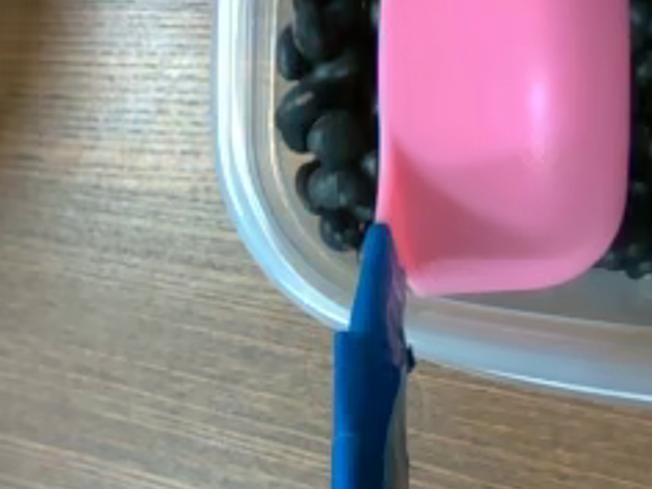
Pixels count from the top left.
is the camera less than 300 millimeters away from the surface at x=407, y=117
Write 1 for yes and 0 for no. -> 1
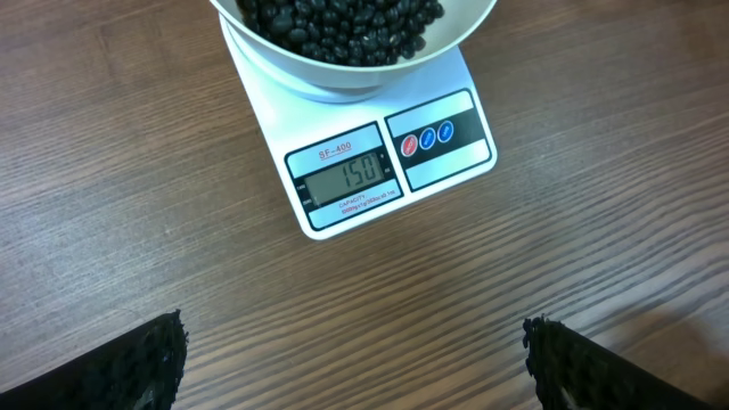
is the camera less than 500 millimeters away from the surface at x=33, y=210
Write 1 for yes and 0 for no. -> 1
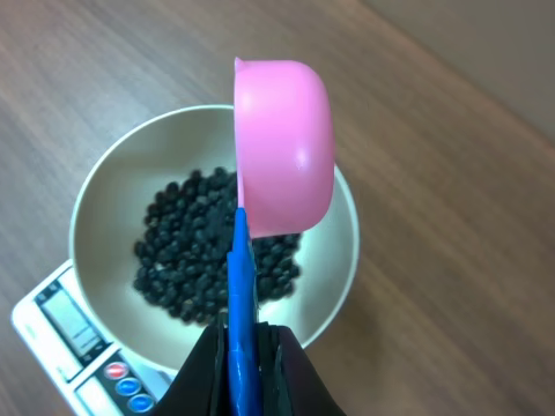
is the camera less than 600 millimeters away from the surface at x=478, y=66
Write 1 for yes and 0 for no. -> 1
